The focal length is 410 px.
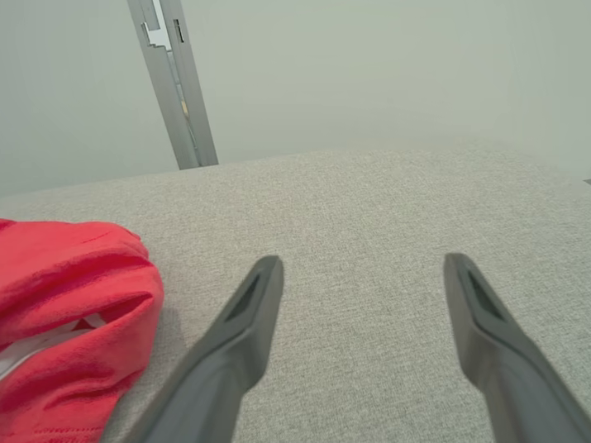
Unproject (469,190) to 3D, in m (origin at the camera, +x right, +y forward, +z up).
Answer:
(0.171, 0.383, 0.031)

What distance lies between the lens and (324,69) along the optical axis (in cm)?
76.3

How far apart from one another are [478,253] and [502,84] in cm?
67.5

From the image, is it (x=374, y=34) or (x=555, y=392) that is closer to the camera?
(x=555, y=392)

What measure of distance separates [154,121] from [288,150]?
0.822 feet

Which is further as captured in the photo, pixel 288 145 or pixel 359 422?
pixel 288 145

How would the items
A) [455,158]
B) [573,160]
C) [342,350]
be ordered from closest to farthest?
[342,350] → [455,158] → [573,160]

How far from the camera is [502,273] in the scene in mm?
277

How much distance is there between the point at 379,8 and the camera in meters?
0.719

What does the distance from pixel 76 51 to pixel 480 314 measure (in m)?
0.788

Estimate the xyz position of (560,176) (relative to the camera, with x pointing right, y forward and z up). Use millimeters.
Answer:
(289, 411, 50)

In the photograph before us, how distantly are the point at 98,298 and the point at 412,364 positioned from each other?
174 mm

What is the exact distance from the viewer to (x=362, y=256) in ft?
1.008

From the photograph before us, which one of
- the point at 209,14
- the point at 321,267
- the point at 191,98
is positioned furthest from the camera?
the point at 191,98

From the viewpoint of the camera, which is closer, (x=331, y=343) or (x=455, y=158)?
(x=331, y=343)

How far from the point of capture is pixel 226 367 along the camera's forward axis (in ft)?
0.251

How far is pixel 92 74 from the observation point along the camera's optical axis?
72.0 centimetres

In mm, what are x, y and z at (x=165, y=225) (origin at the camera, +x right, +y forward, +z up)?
(-112, 372, -4)

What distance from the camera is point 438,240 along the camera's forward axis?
31.7 cm

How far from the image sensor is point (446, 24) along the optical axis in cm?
74.5

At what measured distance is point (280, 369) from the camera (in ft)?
0.764

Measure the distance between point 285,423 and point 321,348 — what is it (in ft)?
0.158

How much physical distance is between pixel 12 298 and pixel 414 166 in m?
0.370
